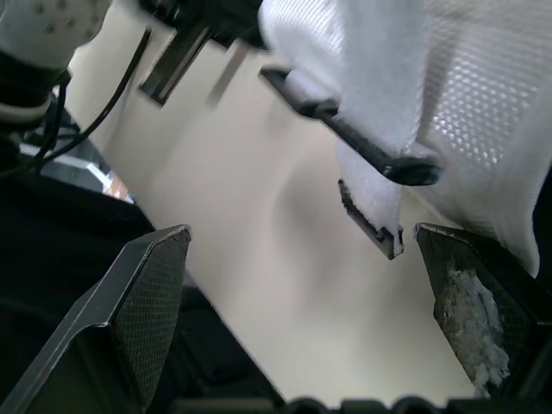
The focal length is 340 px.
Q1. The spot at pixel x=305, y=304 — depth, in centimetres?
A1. around 13.9 centimetres

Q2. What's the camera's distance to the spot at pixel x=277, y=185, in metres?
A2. around 0.159 metres

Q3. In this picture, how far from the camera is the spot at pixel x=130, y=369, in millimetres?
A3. around 63 millimetres

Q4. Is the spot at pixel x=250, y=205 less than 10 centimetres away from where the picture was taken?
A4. nope

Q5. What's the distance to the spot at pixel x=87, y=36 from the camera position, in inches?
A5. around 8.0 inches

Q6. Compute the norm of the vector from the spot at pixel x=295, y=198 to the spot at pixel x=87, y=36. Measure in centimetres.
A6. around 16.7 centimetres

